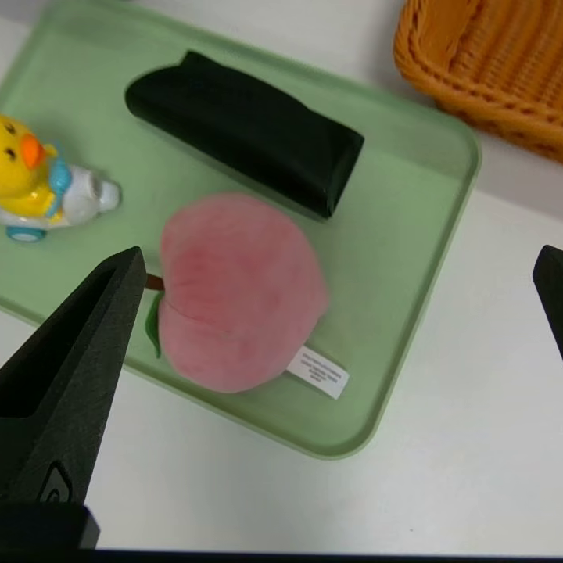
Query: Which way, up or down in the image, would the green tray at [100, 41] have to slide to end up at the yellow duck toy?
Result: down
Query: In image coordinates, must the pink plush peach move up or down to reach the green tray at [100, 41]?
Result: up
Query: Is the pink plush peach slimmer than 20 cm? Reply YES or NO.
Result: YES
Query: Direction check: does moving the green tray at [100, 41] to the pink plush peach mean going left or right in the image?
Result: right
